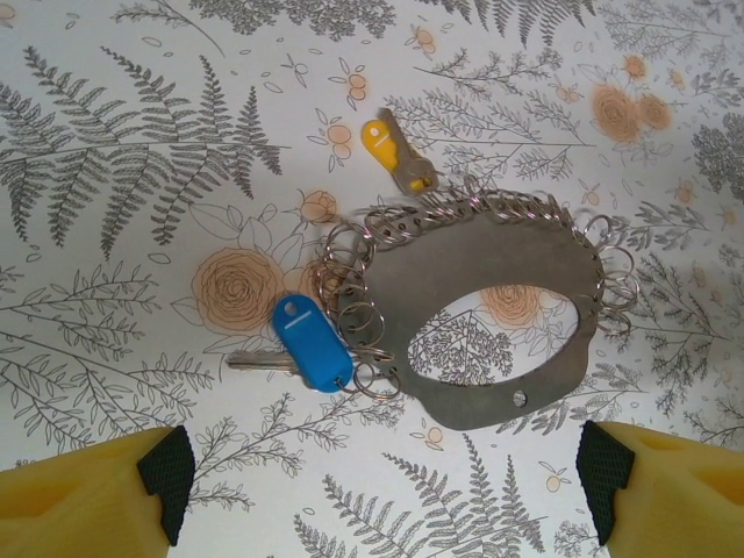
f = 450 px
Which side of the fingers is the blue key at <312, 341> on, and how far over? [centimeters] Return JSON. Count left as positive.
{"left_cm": 3.1}
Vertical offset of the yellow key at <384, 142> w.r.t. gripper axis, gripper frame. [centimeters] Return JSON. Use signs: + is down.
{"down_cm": -3.1}
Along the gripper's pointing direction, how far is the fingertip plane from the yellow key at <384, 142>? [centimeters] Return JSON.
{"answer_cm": 18.7}
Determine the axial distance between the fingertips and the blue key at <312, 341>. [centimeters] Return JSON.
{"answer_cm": 10.4}
